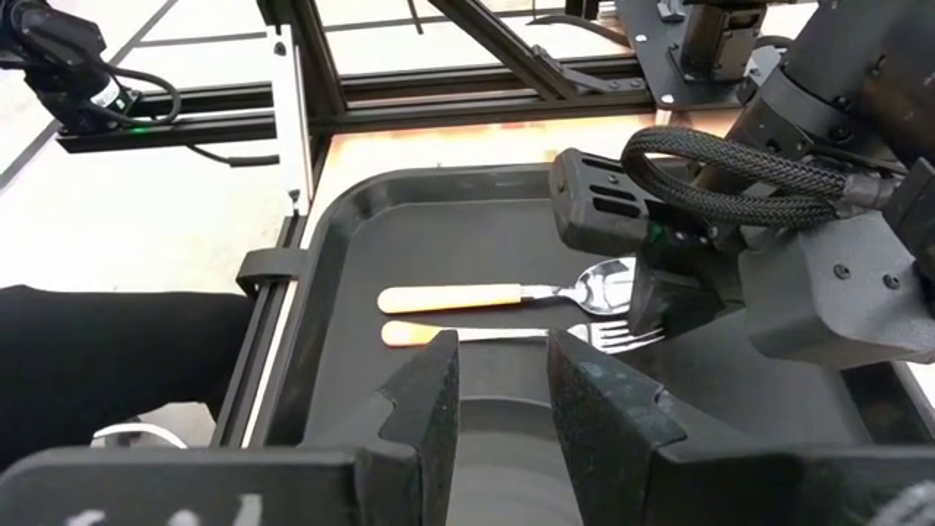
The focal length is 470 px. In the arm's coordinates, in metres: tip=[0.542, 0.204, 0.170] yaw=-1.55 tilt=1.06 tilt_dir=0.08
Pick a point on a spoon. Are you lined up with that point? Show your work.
Spoon: at (497, 297)
Going straight down, the gripper lands at: (521, 513)
Gap right in the image: about -0.006 m
Gap up in the image: about 0.130 m
Image right, in the arm's axes = (cos(yaw), sin(yaw)) = (cos(-1.55), sin(-1.55)) = (0.021, -1.000)
Image up, in the arm's axes = (-sin(yaw), cos(yaw)) = (1.000, 0.021)
Move = gap right * image right + gap up * image up = -0.006 * (0.021, -1.000) + 0.130 * (1.000, 0.021) = (0.130, 0.009) m
Target = tip + move = (0.542, 0.204) + (0.130, 0.009) = (0.672, 0.213) m
Length of the move = sqrt(0.130^2 + 0.009^2) = 0.130 m
Lined up (within 0.02 m)? 0.130 >= 0.02, so no
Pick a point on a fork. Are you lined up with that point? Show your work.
Fork: at (504, 335)
Going straight down, the gripper lands at: (521, 513)
Gap right in the image: about -0.004 m
Gap up in the image: about 0.104 m
Image right, in the arm's axes = (cos(yaw), sin(yaw)) = (cos(-1.55), sin(-1.55)) = (0.021, -1.000)
Image up, in the arm's axes = (-sin(yaw), cos(yaw)) = (1.000, 0.021)
Move = gap right * image right + gap up * image up = -0.004 * (0.021, -1.000) + 0.104 * (1.000, 0.021) = (0.104, 0.006) m
Target = tip + move = (0.542, 0.204) + (0.104, 0.006) = (0.646, 0.210) m
Length of the move = sqrt(0.104^2 + 0.006^2) = 0.104 m
Lined up (within 0.02 m)? 0.104 >= 0.02, so no
